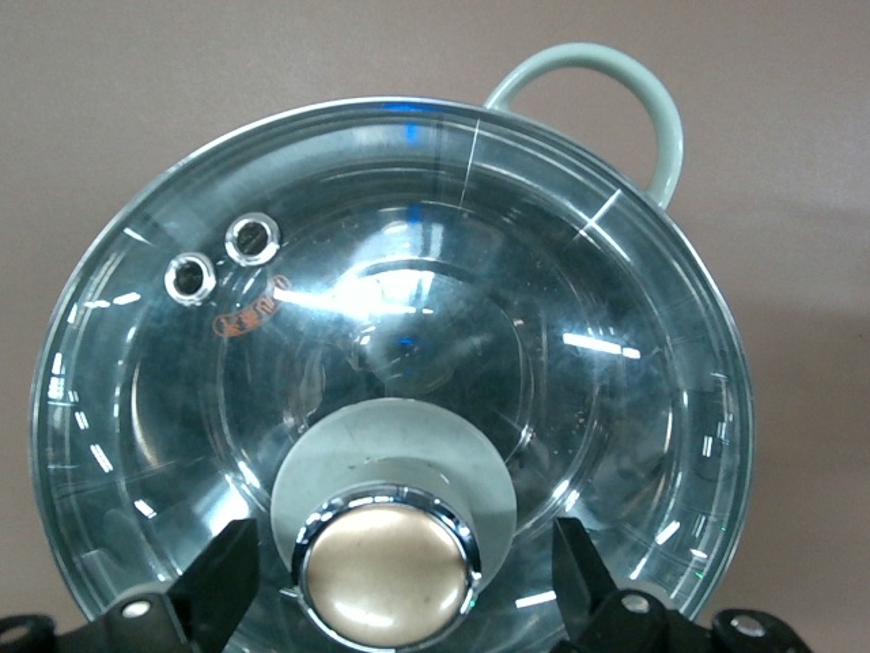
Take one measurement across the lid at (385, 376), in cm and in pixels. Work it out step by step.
Real span ~ 22.4 cm
Endpoints: (37, 376), (746, 376)
Span in the image = 746 - 37 = 709 px
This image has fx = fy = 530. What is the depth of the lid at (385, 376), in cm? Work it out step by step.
Depth = focal length * real span / span in the image = 530 * 22.4 / 709 = 16.7 cm
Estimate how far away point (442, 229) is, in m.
0.178
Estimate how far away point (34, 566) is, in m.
0.326
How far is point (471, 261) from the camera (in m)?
0.184
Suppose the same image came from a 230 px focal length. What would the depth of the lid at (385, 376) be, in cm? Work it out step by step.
Depth = focal length * real span / span in the image = 230 * 22.4 / 709 = 7.3 cm
